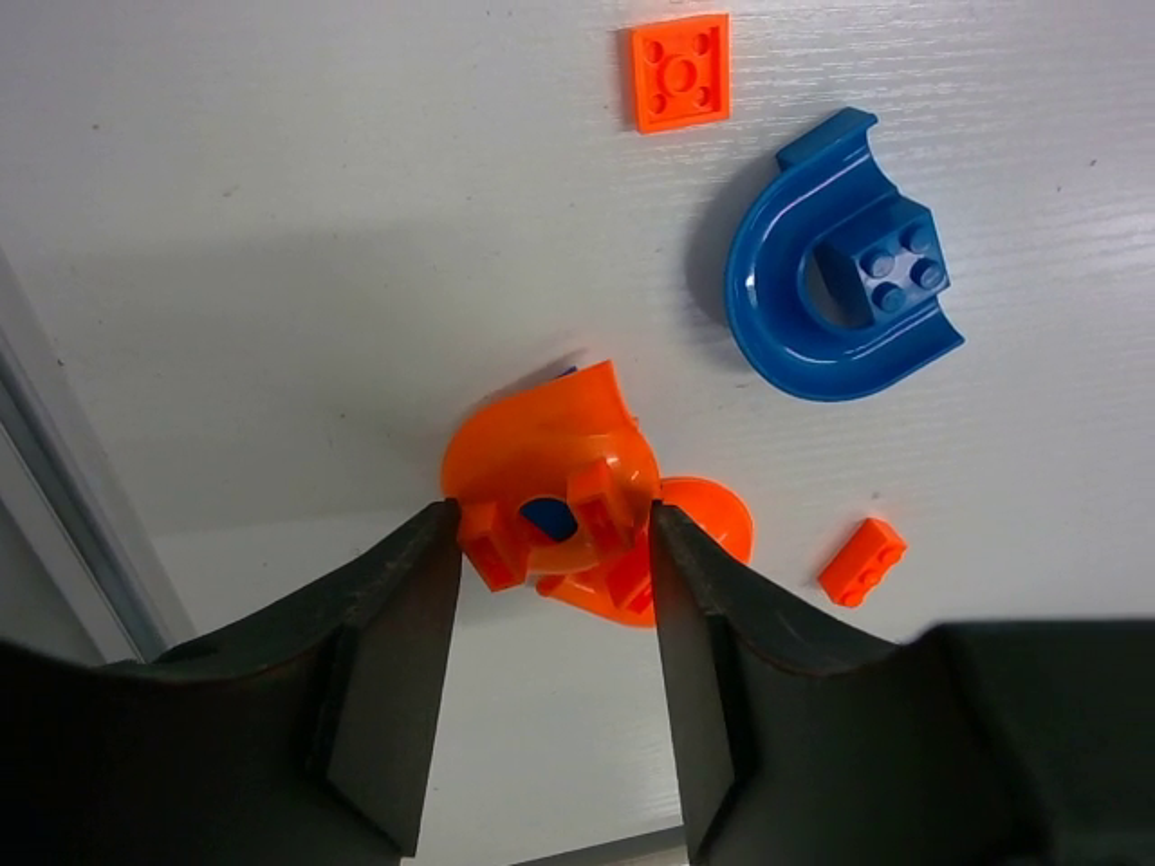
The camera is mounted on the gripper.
If this photo is mirrored horizontally, which side of the unsorted blue arch at (767,271) will the orange brick at (536,446) be on, right or left? -> right
Say someone nudges the unsorted blue arch at (767,271) straight away from the middle of the picture. Would it slide left or right? -> right
